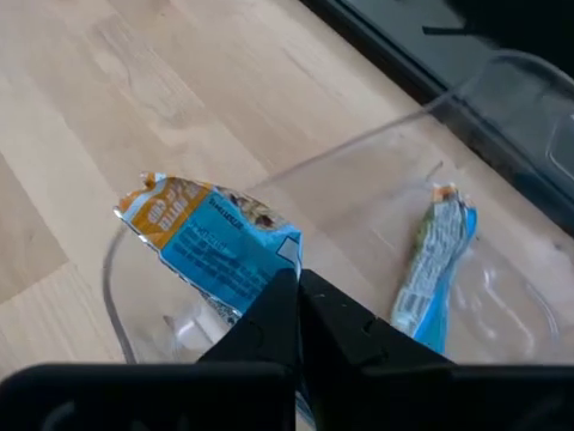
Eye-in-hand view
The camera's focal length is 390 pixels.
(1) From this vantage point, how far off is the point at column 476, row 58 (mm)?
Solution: The range from the camera to the point at column 476, row 58 is 392 millimetres.
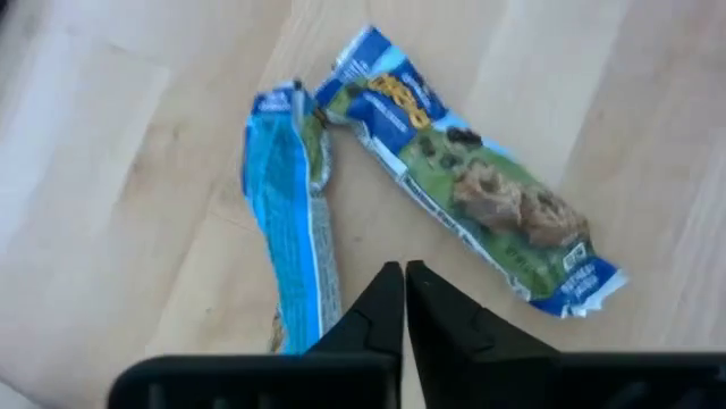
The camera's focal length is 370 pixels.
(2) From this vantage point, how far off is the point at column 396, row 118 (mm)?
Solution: The range from the camera to the point at column 396, row 118 is 144 millimetres.
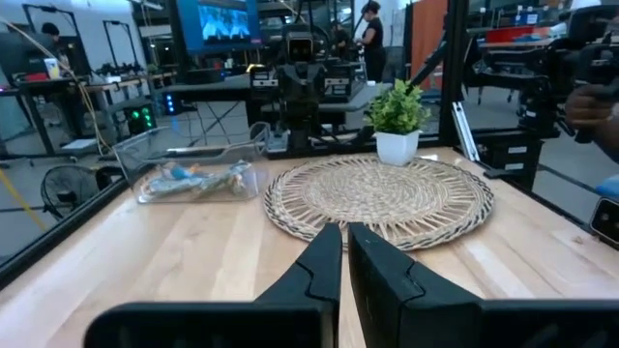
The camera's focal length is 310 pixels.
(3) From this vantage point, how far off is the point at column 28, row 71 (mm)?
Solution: The range from the camera to the point at column 28, row 71 is 3304 millimetres.
